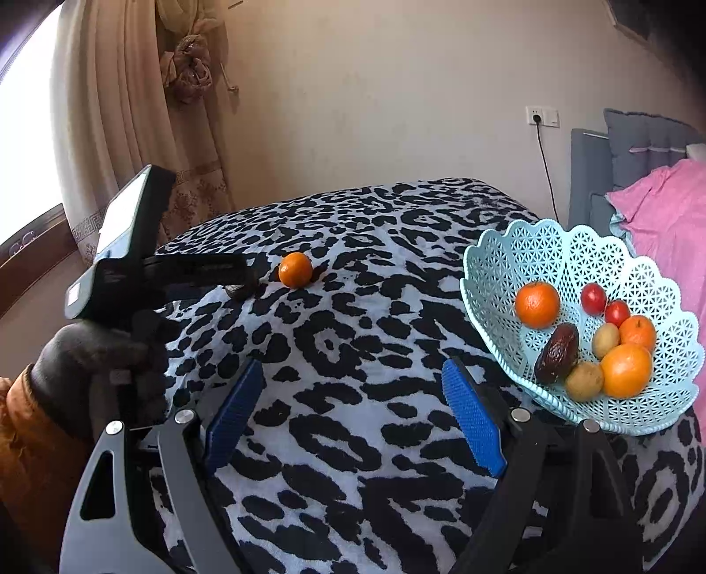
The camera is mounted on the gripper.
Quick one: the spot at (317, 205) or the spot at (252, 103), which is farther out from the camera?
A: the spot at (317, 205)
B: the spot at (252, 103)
B
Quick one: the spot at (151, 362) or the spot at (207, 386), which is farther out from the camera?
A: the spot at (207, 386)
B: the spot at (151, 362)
A
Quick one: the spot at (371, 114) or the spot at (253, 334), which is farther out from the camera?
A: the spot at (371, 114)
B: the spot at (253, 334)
A
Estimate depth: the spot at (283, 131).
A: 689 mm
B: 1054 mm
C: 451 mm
B
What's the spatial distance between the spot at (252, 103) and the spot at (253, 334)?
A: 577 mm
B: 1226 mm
B
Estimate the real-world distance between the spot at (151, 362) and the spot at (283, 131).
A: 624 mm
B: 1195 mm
B
